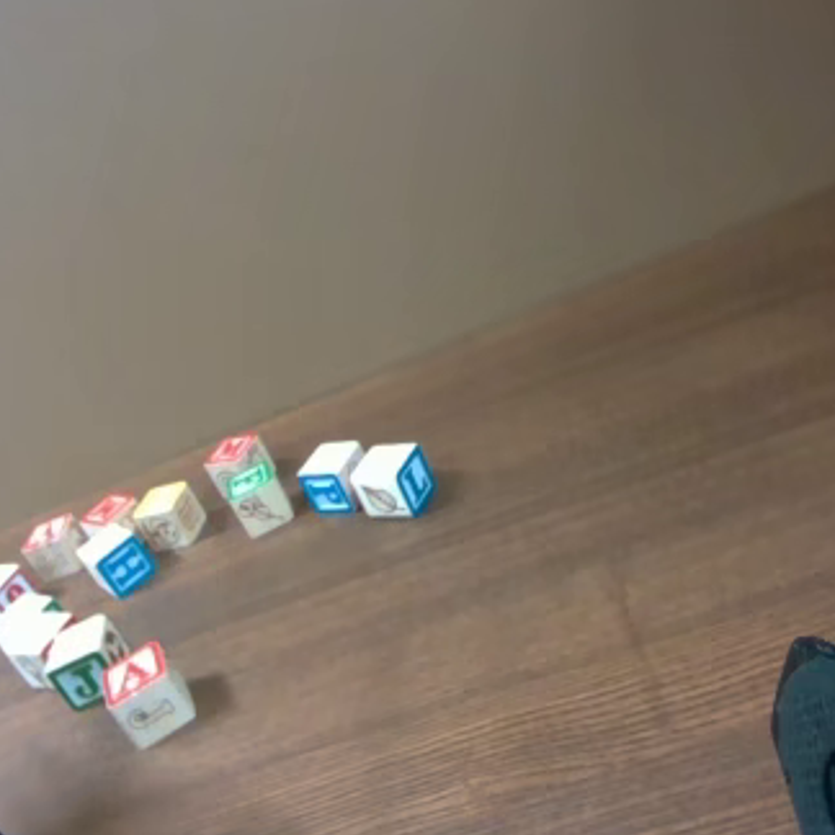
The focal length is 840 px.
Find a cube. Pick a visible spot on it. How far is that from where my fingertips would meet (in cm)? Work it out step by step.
Where the fingertips would meet: pixel (371, 678), depth ≈ 9.5 cm
Cube: pixel (395, 485), depth ≈ 44.1 cm
Ahead = object depth - fingertip depth = 44.1 - 9.5 = 34.6 cm
Right of the fingertips ≈ 1.2 cm
Down from the fingertips ≈ 2.6 cm
Straight-line distance = √(ahead² + right² + down²) = √(34.6² + 1.2² + 2.6²) = 34.7 cm
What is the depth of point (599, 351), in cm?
52.8
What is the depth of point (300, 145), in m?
0.566
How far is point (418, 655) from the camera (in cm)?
36.0
